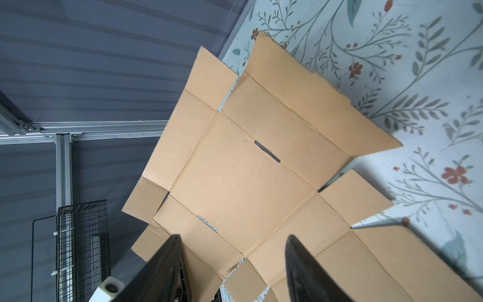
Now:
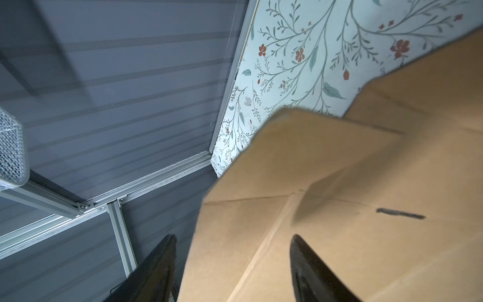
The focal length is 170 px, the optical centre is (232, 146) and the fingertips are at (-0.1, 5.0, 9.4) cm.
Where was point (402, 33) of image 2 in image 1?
[360, 57]
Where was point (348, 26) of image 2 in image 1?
[325, 36]
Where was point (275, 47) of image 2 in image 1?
[265, 35]
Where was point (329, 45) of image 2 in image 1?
[307, 48]
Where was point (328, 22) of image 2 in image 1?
[313, 26]
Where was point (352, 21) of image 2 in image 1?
[330, 33]
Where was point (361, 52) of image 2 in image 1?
[328, 63]
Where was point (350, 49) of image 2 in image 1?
[321, 58]
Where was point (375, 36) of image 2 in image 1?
[341, 53]
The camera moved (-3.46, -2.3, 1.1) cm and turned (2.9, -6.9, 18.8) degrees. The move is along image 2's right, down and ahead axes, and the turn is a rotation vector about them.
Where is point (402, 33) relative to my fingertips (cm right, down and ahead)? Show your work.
Match in image 1: (360, 57)
Lens distortion: small
Corrected for the turn = (360, 57) rotated by (-2.9, 6.9, -18.8) degrees = (352, 18)
Shift in x = 352 − 402 = -50 px
Pixels from centre = 352 − 232 = 120 px
Depth = (focal length × move right − pixels from centre × move ahead) / shift = (170 × (-3.46) − 120 × 1.1) / (-50) = (-588.2 − 132) / (-50) = -720.2 / (-50) = 14.4 cm
Right of the camera ≈ 14.5 cm
Down from the camera ≈ -9.0 cm
Offset = (right, down, depth) − fingertips = (14.5, -9.0, 14.4) − (-0.1, 5.0, 9.4) = (14.6, -14.0, 5.0) cm
Would closing now pinch that exact spot? no
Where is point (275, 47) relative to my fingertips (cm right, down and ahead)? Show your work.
Match in image 1: (265, 35)
Lens distortion: small, but non-square pixels can throw off triangulation
Depth by eye ≈ 26.4 cm
Right of the camera ≈ 6.6 cm
Down from the camera ≈ -14.4 cm
Offset = (right, down, depth) − fingertips = (6.6, -14.4, 26.4) − (-0.1, 5.0, 9.4) = (6.7, -19.4, 17.0) cm
Would closing now pinch that exact spot? no
